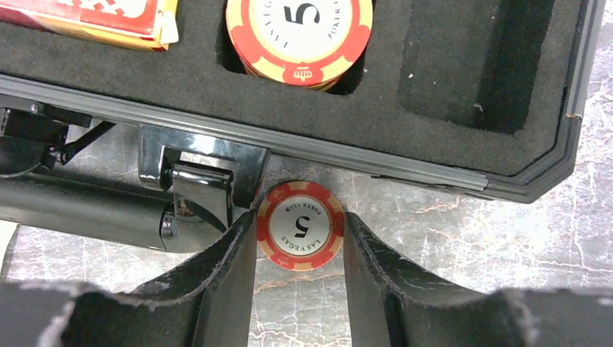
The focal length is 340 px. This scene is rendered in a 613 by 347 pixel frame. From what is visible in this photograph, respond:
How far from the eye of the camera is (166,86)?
9.1 centimetres

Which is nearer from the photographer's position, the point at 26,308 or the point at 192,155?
the point at 26,308

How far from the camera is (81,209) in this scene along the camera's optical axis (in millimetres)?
125

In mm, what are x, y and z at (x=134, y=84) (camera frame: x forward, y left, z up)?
(91, 46, 24)

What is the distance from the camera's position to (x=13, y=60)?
0.290ft

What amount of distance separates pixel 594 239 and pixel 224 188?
0.174 m

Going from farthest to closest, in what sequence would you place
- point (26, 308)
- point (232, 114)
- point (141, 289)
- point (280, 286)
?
point (280, 286) → point (232, 114) → point (141, 289) → point (26, 308)

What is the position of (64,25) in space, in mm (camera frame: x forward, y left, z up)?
(84, 60, 37)

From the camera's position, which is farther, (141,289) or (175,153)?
(175,153)

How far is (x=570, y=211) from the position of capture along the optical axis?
6.29 inches

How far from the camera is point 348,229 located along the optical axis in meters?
0.124

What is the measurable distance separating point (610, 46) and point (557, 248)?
0.319 ft

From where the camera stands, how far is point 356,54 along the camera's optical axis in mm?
94

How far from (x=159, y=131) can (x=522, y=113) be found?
10.6cm

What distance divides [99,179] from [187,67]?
87 millimetres

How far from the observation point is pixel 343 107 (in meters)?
0.095

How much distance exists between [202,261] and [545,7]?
12.6 cm

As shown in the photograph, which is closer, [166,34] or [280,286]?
[166,34]

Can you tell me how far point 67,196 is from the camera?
0.125 m

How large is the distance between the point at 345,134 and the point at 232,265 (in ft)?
0.152

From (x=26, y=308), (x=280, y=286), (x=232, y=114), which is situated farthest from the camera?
(x=280, y=286)

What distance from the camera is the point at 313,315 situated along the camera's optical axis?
0.154 meters

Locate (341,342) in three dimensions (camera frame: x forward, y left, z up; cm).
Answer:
(15.5, -1.6, -7.8)
